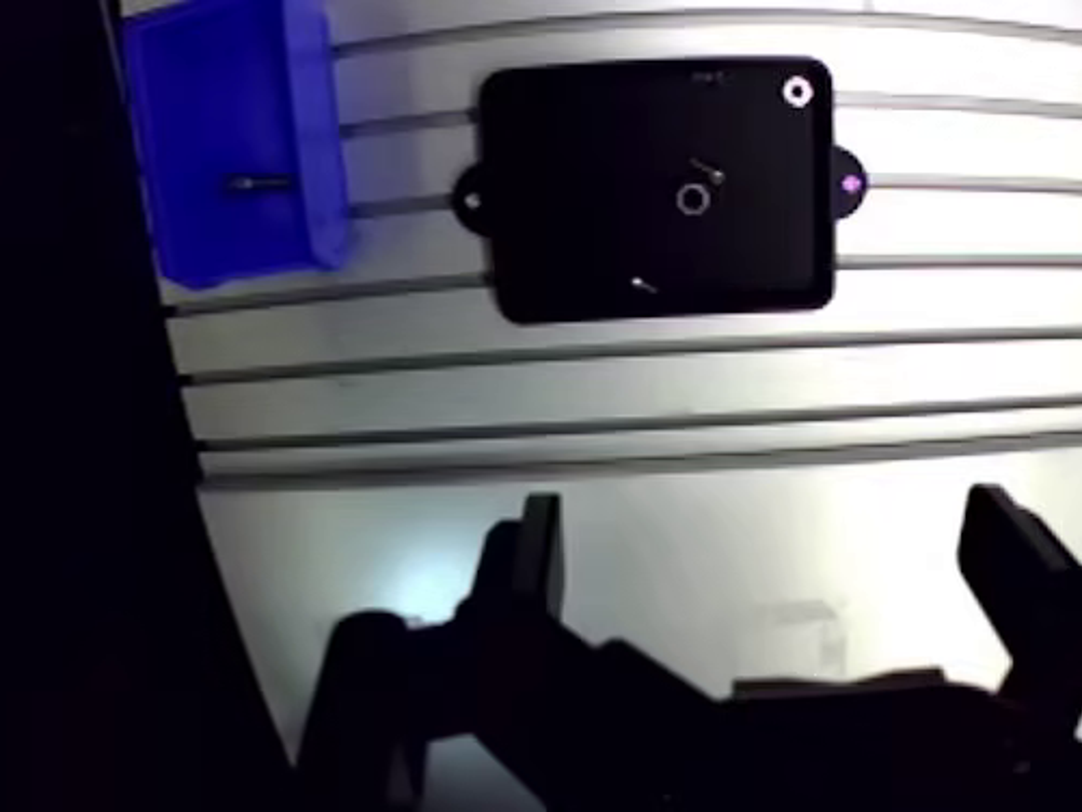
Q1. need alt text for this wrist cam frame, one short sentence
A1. A dark gripper faces a pale grooved surface holding a blue bin and a black tray with small metallic parts.

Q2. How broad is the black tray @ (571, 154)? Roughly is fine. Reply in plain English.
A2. The estimated width of the black tray @ (571, 154) is 0.15 metres.

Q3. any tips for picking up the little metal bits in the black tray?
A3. Pinch gently, one at a time.

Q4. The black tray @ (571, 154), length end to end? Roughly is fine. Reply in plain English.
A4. At full length, the black tray @ (571, 154) measures close to 0.24 metres.

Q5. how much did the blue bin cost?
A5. Can't tell from a photo.

